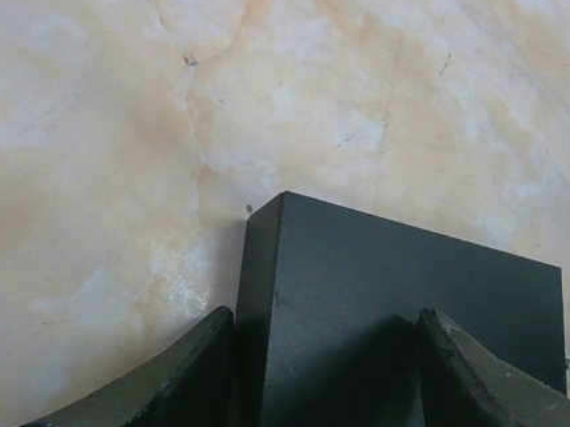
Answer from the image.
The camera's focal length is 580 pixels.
Which one is more in the foreground, the spot at (530, 48) or the spot at (303, 334)?
The spot at (303, 334)
From where the camera stands, is the spot at (263, 115) or the spot at (489, 32) closer?
The spot at (263, 115)
Estimate the true distance between the spot at (60, 27) and the spot at (263, 115).
6.0 cm
In this picture, how far from the camera is the spot at (318, 175)?
18.2 cm
What distance separates the spot at (60, 27) from the camera?
16.2 cm
Please tell me the depth of the spot at (136, 134) as seen from the camera.
16.1 cm
